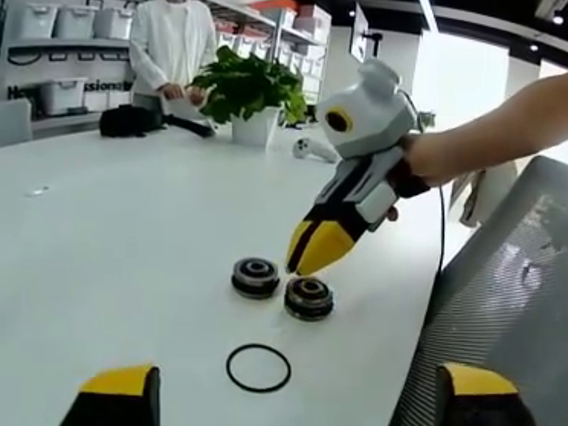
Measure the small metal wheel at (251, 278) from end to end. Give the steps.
True span ≈ 4.2 cm
Edges: (231, 278), (278, 278)
Apparent span = 278 - 231 = 47 px
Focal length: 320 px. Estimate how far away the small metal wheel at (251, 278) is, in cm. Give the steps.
Distance from the camera = focal length × true span / apparent span = 320 × 4.2 / 47 = 28.6 cm
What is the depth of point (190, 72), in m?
1.325
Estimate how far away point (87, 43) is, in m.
1.518
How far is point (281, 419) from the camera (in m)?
0.168
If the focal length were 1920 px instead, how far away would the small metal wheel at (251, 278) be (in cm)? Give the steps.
Distance from the camera = focal length × true span / apparent span = 1920 × 4.2 / 47 = 171.6 cm
